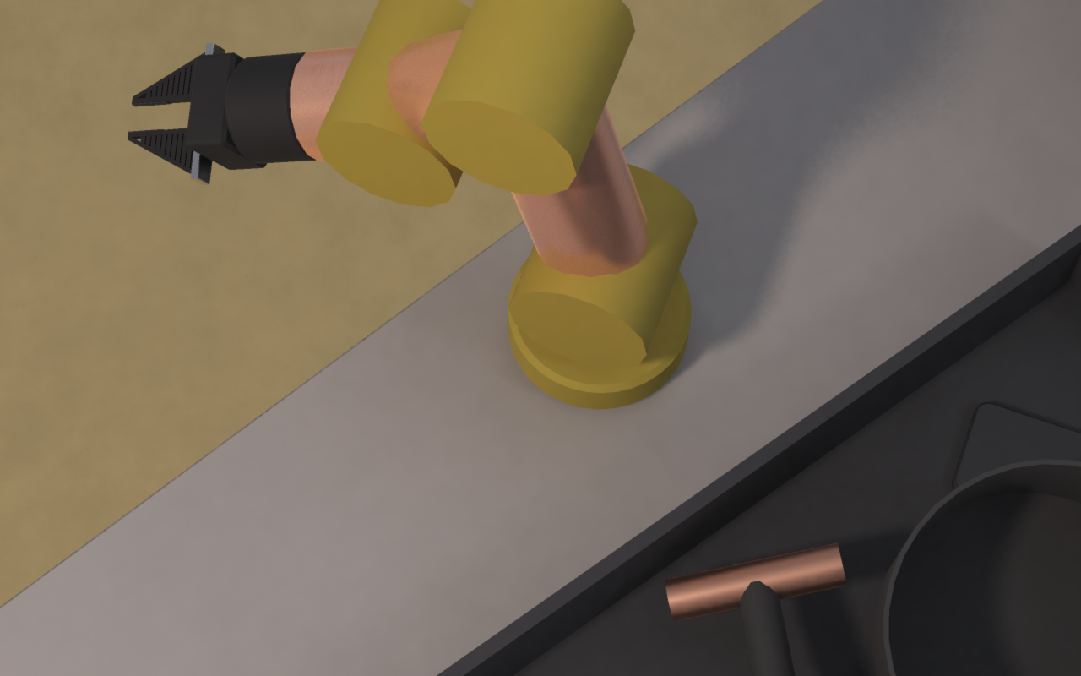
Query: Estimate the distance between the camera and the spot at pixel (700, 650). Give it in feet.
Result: ~5.2 feet
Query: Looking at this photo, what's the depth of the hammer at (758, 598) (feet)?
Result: ~5.0 feet
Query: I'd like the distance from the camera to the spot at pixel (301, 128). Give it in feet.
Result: ~5.1 feet
